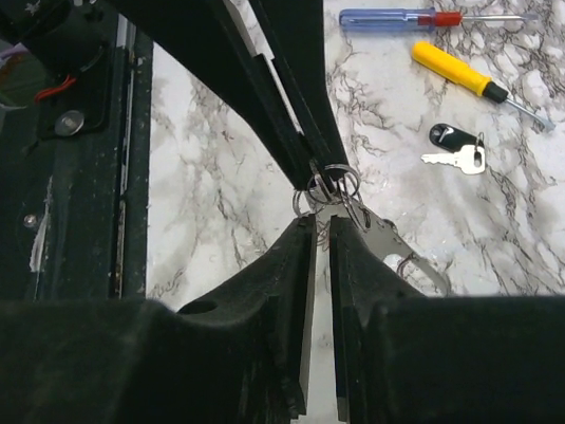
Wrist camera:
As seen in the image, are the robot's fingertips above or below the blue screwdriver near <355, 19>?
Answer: below
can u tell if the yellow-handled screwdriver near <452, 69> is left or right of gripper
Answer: right
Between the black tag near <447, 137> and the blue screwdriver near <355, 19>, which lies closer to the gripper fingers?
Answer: black tag
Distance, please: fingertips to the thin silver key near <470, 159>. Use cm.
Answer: 23.7
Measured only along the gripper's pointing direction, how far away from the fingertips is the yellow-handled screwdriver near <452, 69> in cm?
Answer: 23.7
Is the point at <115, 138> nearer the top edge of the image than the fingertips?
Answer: yes
